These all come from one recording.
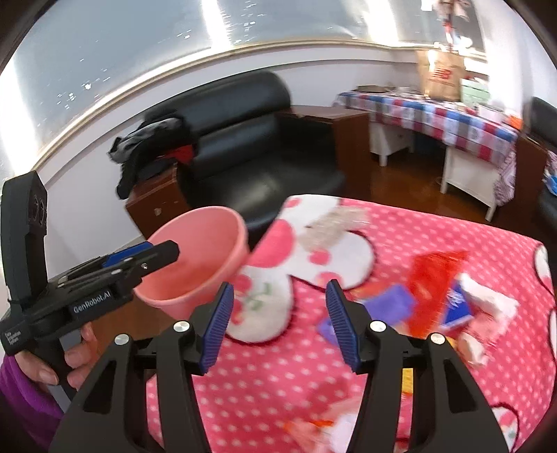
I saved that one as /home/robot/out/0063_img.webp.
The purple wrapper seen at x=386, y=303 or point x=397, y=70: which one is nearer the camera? purple wrapper seen at x=386, y=303
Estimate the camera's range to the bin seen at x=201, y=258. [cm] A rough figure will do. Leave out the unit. 46
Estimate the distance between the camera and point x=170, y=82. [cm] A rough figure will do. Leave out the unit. 87
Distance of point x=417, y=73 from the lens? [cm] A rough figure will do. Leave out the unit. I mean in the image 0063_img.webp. 126
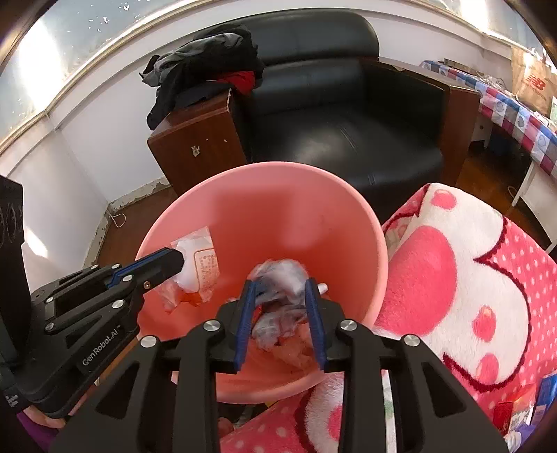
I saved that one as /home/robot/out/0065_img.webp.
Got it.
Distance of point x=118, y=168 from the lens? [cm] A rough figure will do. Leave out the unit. 107
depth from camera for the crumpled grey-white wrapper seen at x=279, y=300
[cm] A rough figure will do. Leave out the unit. 12
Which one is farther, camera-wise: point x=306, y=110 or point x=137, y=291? point x=306, y=110
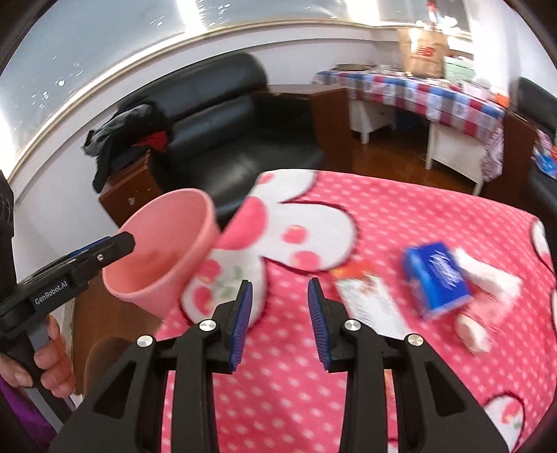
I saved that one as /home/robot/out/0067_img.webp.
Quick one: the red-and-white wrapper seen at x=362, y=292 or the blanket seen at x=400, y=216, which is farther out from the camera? blanket
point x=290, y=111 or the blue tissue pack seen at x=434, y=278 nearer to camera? blue tissue pack seen at x=434, y=278
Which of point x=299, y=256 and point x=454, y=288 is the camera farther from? point x=299, y=256
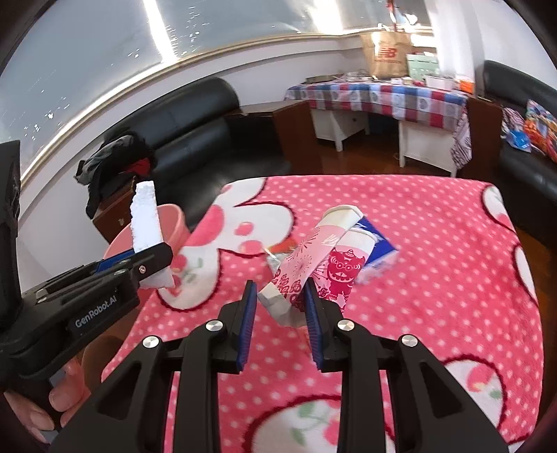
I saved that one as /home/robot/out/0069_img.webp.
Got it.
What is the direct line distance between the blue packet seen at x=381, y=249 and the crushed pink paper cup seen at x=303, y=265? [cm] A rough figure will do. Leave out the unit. 13
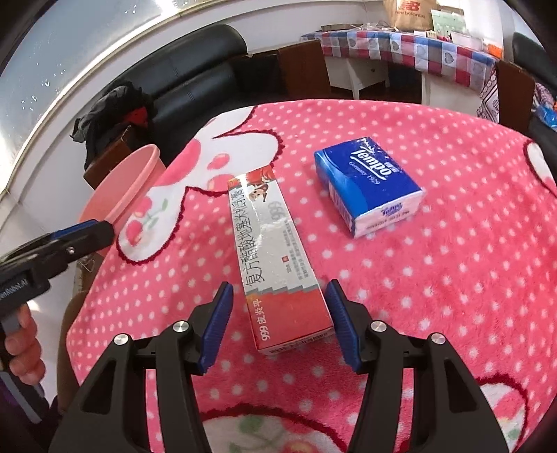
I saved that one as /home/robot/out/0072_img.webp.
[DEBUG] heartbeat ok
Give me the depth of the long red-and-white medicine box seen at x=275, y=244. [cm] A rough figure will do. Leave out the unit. 13
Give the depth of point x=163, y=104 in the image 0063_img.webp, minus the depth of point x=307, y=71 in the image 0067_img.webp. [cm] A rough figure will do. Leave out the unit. -37
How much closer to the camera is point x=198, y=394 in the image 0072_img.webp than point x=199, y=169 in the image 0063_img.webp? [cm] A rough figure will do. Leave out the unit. 86
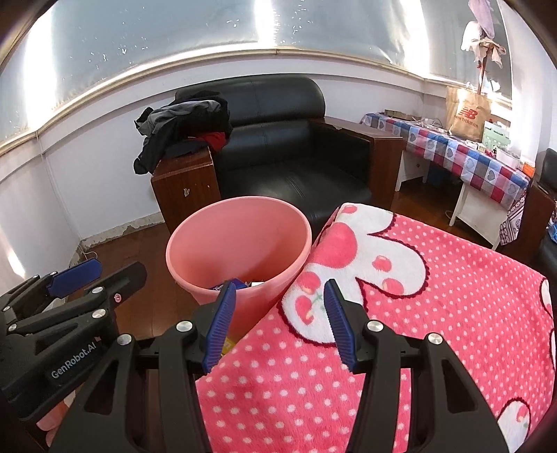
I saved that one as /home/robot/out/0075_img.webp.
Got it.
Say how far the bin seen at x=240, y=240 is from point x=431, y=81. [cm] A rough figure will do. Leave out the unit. 223
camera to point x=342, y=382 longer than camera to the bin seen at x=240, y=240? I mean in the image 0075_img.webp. No.
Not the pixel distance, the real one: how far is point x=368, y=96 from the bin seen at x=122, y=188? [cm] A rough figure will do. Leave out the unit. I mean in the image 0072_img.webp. 158
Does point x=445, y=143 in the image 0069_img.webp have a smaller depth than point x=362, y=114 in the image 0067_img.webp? Yes.
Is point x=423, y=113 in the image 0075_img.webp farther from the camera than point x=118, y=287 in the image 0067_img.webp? Yes.
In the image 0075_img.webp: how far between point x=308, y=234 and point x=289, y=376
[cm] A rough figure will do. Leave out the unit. 19
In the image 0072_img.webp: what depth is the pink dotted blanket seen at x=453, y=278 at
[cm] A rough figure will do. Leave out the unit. 10
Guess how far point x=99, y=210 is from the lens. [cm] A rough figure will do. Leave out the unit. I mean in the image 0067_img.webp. 105
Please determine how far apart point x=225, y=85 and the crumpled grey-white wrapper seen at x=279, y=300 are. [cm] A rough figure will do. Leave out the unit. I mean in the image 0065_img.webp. 57
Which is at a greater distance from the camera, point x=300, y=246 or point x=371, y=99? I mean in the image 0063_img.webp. point x=371, y=99
